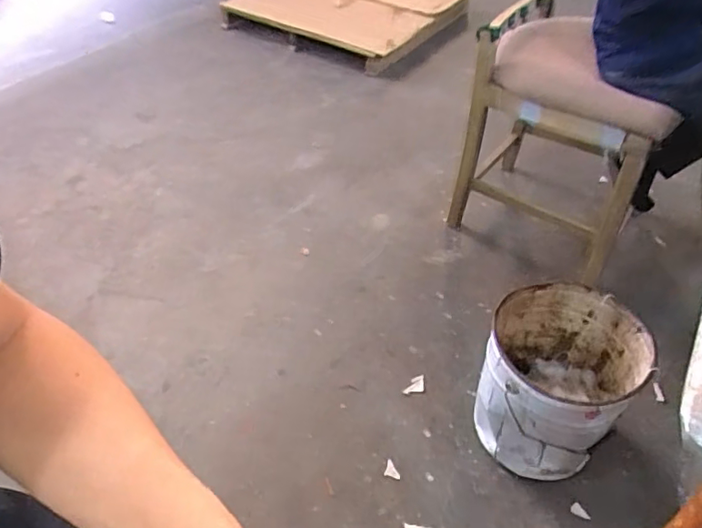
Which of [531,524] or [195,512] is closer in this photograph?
[195,512]

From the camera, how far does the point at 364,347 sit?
1.480 meters

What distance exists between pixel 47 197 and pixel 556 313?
1.762 meters

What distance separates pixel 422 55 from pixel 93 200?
1523 millimetres

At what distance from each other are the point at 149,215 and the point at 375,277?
81.5 cm

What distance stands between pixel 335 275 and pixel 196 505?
137.3 cm

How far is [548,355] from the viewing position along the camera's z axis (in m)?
1.282

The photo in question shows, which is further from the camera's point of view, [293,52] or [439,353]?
[293,52]

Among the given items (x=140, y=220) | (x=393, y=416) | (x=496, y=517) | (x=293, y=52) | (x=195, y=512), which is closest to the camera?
(x=195, y=512)

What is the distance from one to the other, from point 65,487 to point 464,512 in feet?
3.321

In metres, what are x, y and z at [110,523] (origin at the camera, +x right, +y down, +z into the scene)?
(-0.138, 0.149, 0.312)

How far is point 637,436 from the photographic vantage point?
1.205 metres

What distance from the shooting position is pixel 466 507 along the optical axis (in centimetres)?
115.8

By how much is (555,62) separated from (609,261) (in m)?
0.576

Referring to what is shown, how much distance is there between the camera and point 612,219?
1472mm

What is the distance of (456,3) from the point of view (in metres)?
2.568

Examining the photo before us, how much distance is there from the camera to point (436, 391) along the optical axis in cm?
135.7

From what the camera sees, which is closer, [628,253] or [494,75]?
[494,75]

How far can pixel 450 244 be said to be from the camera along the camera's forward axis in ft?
5.753

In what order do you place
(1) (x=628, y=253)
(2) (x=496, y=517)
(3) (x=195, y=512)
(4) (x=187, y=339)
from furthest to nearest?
(1) (x=628, y=253) → (4) (x=187, y=339) → (2) (x=496, y=517) → (3) (x=195, y=512)

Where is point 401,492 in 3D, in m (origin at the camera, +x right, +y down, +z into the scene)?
(0.111, 0.500, 1.196)

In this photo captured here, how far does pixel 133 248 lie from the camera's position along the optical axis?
174.2 cm

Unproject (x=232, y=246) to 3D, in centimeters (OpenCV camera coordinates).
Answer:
(-38.3, -5.7, 175.8)
